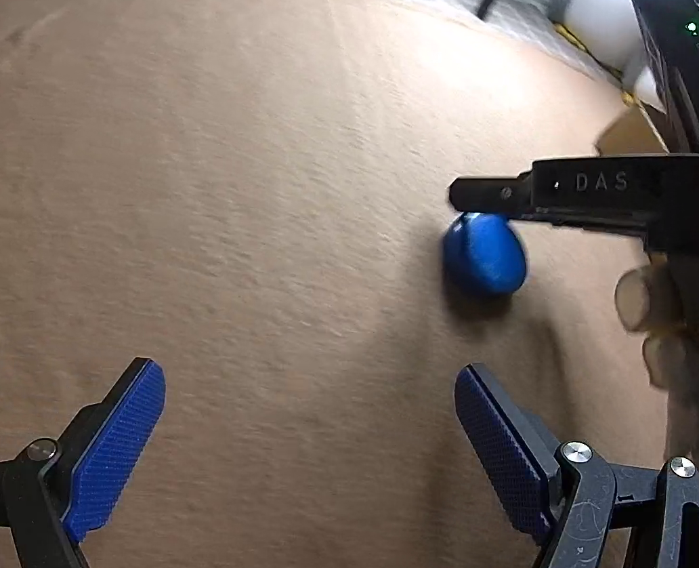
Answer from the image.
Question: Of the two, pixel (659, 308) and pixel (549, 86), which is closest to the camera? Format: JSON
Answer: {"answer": "pixel (659, 308)"}

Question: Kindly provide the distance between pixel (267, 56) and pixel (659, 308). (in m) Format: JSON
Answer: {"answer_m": 0.254}

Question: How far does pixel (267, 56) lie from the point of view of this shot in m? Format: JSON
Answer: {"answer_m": 0.230}

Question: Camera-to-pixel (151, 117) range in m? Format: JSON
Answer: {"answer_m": 0.185}

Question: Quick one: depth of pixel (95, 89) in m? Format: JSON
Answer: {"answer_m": 0.179}

